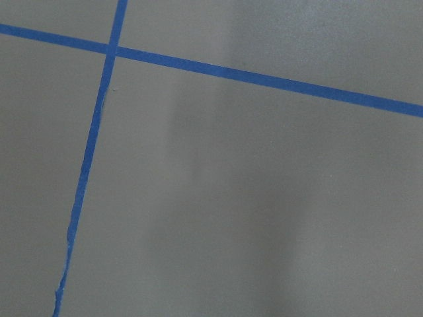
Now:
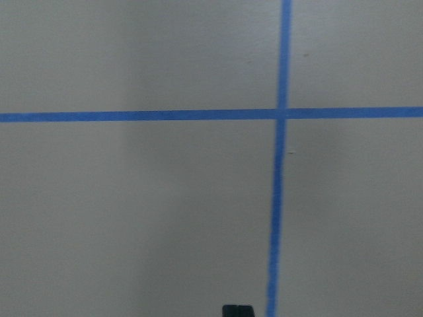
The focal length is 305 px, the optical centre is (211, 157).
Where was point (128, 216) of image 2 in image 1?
out of view
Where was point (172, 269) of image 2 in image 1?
out of view
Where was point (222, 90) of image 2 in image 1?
[64, 17]
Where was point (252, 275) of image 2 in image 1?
[61, 196]
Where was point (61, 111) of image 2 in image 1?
out of view
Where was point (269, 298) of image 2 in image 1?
[72, 219]
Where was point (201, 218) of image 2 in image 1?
[27, 136]
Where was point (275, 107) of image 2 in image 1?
[108, 42]
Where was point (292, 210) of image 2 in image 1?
[105, 143]
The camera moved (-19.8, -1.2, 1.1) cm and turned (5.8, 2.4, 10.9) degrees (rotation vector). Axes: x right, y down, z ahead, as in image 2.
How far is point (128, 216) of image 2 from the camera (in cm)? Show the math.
In image 1: out of view, so can't triangulate
Depth ≈ 31.3 cm
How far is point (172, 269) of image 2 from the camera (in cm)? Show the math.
In image 1: out of view, so can't triangulate
Depth ≈ 30.6 cm
